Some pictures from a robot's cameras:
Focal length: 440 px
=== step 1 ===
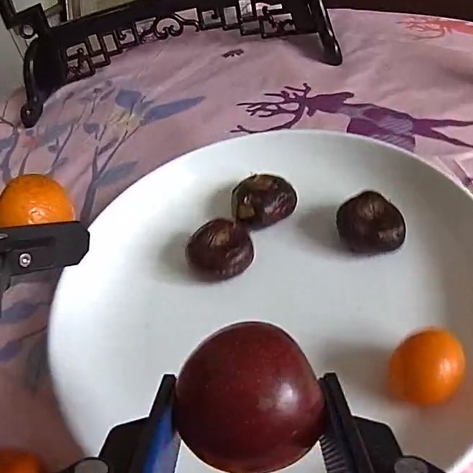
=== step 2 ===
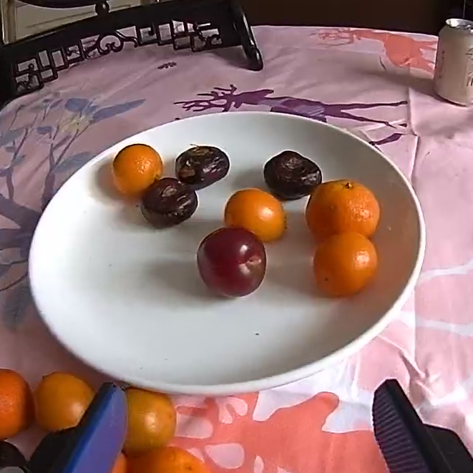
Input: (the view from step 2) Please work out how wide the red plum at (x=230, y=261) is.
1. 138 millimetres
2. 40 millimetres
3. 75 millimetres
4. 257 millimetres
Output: 2
